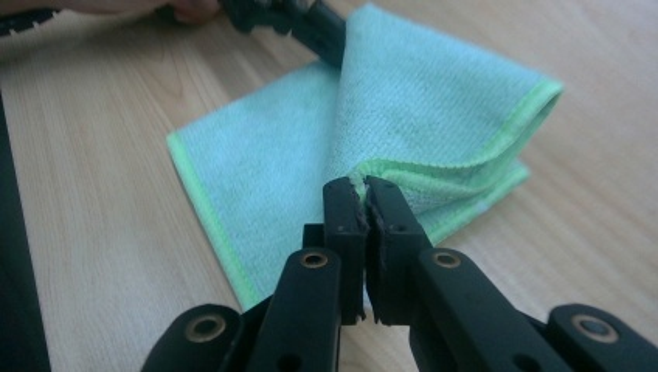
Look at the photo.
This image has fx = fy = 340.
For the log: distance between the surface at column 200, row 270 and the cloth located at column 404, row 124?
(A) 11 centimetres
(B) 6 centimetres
(A)
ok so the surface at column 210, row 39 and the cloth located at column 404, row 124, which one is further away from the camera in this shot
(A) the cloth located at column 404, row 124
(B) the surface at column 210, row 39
(B)
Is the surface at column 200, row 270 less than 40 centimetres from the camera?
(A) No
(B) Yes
(B)
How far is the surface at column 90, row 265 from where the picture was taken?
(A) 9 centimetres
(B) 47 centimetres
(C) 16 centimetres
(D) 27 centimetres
(C)
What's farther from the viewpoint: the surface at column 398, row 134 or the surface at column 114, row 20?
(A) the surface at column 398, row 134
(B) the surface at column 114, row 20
(B)
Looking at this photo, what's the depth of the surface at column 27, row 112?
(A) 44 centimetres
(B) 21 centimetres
(B)
